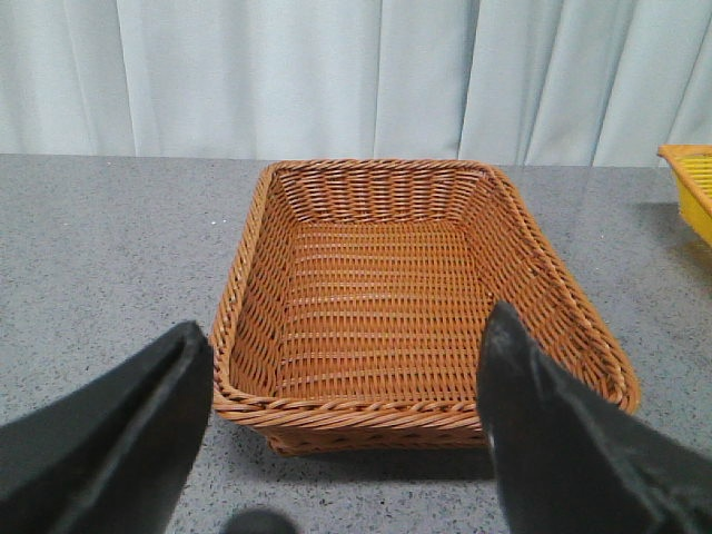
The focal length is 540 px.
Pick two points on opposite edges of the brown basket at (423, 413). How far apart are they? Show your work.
True size ≈ 24.5 cm
Opposite edges: (218, 311), (584, 295)
Apparent size = √((584 - 218)² + (311 - 295)²) = 366 px
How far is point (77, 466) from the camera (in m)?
0.07
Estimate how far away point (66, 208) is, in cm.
59.6
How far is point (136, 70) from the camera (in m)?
0.67
